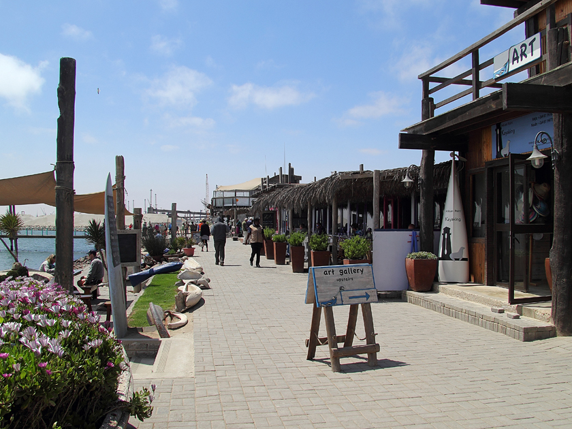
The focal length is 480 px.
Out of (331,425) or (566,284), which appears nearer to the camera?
(331,425)

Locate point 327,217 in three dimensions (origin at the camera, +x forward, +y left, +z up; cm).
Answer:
(2077, -181, -13)

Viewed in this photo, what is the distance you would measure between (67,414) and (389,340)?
4.25 meters

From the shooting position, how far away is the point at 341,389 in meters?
4.38

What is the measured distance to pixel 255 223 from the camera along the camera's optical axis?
16.3 meters

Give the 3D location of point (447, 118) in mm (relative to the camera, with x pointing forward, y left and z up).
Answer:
(7909, -2675, 1592)

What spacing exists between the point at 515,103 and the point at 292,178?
20525mm

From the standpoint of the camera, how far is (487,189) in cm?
870

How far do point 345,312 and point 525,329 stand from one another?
9.83ft

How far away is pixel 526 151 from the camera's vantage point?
25.4 ft

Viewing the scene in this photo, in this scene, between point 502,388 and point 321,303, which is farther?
point 321,303

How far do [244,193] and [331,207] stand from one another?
2873 cm

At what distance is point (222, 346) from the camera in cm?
590

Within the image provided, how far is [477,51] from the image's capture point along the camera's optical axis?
7942 mm

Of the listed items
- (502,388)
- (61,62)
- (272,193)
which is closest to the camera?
(502,388)

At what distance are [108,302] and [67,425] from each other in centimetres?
651

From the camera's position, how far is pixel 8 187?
10196mm

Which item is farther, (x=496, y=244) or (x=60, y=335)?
(x=496, y=244)

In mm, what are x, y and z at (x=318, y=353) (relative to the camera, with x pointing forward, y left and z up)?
(5587, -376, -1608)

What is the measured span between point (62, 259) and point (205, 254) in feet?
51.4

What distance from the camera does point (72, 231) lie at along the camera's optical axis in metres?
6.59

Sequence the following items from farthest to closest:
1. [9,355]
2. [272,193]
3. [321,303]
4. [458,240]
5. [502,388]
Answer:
[272,193] > [458,240] > [321,303] > [502,388] > [9,355]

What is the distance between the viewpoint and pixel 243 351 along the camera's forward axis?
571 cm
